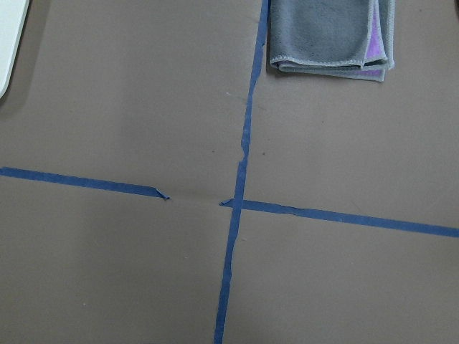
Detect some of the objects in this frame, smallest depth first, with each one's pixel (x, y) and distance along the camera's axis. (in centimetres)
- blue tape strip: [378, 222], 35.7 cm
- gray folded cloth: [347, 39], 35.7 cm
- blue tape strip: [150, 191], 35.8 cm
- white plastic tray: [13, 13], 36.8 cm
- blue tape strip: [262, 24], 37.1 cm

